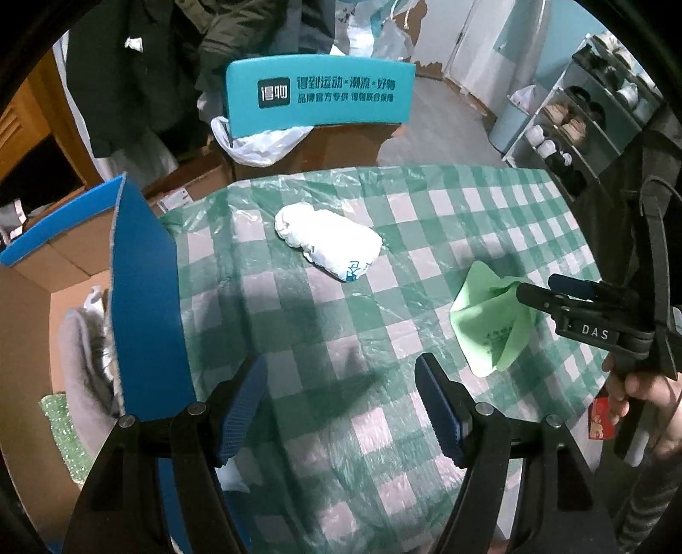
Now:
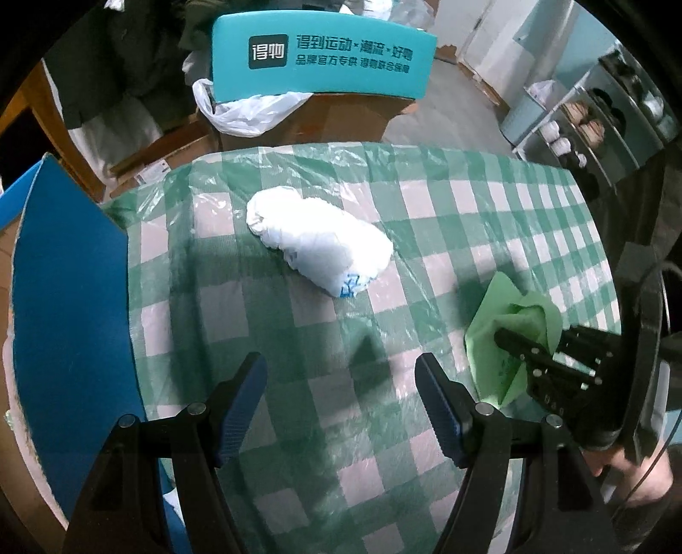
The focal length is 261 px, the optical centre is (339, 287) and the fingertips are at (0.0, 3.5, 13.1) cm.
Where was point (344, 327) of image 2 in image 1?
[350, 303]
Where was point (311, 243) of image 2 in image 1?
[323, 243]
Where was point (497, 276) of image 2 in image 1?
[475, 264]
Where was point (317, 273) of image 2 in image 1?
[329, 262]
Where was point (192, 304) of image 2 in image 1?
[237, 289]
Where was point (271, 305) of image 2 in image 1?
[296, 288]
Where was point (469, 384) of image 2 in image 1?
[458, 352]
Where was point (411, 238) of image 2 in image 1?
[399, 237]
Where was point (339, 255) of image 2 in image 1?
[344, 249]
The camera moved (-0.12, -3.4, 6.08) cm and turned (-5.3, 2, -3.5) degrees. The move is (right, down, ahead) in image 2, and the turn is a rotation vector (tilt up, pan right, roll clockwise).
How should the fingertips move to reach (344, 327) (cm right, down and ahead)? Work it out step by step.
In image 1: (350, 303)
Lens distortion: small
Without the rotation = (350, 303) rotated by (5.3, -2, 3.5) degrees = (341, 279)
Disparity in y = 279 − 327 = -48 px
Pixels from centre = 279 − 287 = -8 px
Depth = (focal length × move down − pixels from centre × move ahead) / disparity = (261 × (-3.4) − (-8) × 6.08) / (-48) = (-887.4 − (-48.64)) / (-48) = -838.76 / (-48) = 17.5 cm
Right of the camera = (x − centre x) × depth / focal length = (344 − 339) × 17.5 / 261 = 0.3 cm
Down from the camera = (y − centre y) × depth / focal length = (327 − 287) × 17.5 / 261 = 2.7 cm
From the fingertips = (right, down, depth) − fingertips = (0.3, 2.7, 17.5) − (0.0, 3.5, 13.1) = (0.3, -0.8, 4.4) cm
Between the fingers? no
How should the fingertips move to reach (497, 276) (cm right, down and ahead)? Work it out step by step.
In image 1: (475, 264)
Lens distortion: too large to triangulate
Depth ≈ 22.9 cm
Right of the camera ≈ 16.0 cm
Down from the camera ≈ -1.1 cm
From the fingertips = (right, down, depth) − fingertips = (16.0, -1.1, 22.9) − (0.0, 3.5, 13.1) = (16.0, -4.6, 9.8) cm
Between the fingers? no
